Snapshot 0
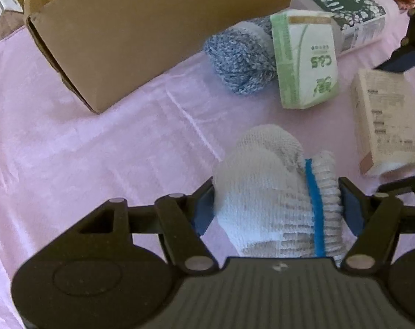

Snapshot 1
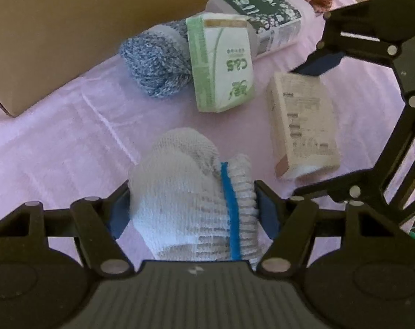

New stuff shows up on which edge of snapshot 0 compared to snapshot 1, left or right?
Left.
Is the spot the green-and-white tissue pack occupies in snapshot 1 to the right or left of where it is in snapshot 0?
Left.
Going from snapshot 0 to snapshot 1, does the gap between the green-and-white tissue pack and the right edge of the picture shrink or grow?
Grow.
